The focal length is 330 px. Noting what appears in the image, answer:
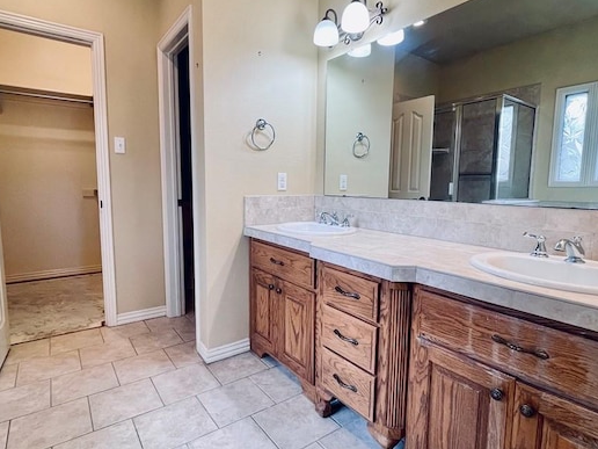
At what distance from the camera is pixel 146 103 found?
2.46 m

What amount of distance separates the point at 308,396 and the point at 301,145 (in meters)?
1.48

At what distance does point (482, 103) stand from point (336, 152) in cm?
92

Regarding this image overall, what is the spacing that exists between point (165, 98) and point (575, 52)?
239 cm

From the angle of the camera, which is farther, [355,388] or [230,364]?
[230,364]

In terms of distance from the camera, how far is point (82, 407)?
1.64 m

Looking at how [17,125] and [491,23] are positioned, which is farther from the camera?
[17,125]

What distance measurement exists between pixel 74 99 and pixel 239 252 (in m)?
2.71

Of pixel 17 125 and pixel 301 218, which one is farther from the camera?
pixel 17 125

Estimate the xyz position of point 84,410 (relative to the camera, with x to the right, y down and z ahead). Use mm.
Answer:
(-1026, 881, 1620)

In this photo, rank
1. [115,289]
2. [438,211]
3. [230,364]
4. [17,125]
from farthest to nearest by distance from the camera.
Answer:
[17,125] > [115,289] > [230,364] > [438,211]

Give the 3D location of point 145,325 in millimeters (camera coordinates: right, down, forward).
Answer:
(-1162, 757, 2540)

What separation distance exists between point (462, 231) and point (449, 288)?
0.62 m

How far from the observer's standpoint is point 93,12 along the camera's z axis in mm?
2206

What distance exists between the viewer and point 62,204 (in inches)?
139

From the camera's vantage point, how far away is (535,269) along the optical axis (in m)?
1.19

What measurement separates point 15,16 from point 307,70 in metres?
1.83

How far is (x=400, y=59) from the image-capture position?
1.79 metres

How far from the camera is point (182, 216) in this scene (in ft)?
8.62

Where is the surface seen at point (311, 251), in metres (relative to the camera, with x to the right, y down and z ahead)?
(0.06, 0.12, 1.52)

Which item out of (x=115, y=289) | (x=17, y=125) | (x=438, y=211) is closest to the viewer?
(x=438, y=211)

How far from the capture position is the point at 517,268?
1216 millimetres

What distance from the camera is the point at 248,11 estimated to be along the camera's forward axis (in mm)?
1887
